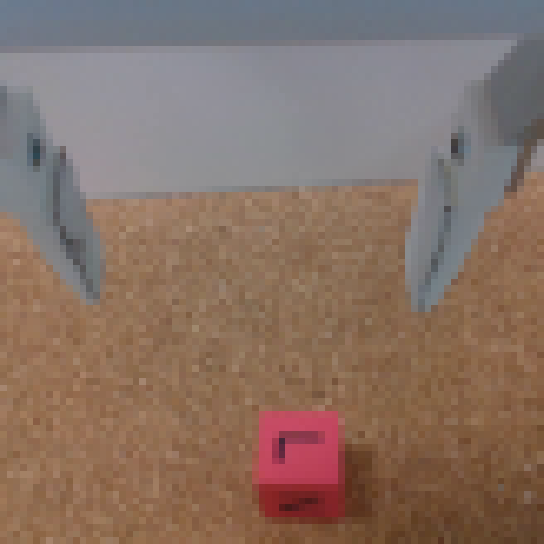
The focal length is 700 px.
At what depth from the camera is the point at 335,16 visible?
49.3cm

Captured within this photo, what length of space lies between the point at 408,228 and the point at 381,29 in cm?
14.7

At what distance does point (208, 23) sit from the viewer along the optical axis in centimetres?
49.2

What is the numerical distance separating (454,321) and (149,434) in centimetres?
17.5

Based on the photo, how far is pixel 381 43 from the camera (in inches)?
18.10

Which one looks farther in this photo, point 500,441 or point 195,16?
point 195,16

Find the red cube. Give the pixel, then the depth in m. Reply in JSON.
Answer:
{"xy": [301, 467], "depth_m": 0.299}

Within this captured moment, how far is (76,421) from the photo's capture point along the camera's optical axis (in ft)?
1.189

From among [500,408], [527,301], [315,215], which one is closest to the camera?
[500,408]

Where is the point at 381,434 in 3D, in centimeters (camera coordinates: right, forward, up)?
(5.4, 34.4, -8.0)

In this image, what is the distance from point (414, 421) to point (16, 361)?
217 millimetres

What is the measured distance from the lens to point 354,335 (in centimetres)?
38.6

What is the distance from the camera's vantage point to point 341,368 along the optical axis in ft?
1.221

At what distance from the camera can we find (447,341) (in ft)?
1.242

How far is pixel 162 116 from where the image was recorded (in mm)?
470

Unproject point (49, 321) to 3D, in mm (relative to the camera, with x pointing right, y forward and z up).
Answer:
(-128, 407, -29)

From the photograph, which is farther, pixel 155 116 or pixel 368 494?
pixel 155 116

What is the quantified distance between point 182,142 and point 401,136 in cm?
14.6
